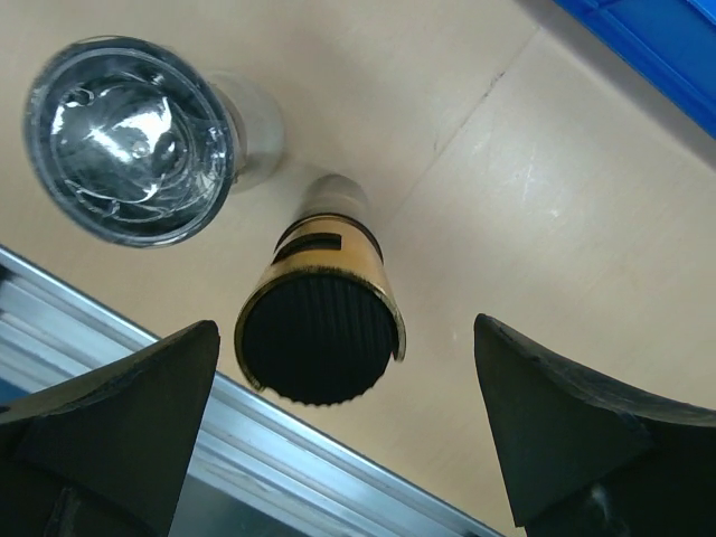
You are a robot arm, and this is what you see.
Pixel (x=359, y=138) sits 259 millimeters from the camera.
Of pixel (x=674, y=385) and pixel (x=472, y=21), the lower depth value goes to pixel (x=472, y=21).
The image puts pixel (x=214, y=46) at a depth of 240 millimeters.
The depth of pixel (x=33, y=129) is 129 millimeters.
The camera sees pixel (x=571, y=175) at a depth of 269 millimeters.
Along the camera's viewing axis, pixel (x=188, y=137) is 134 millimeters out.
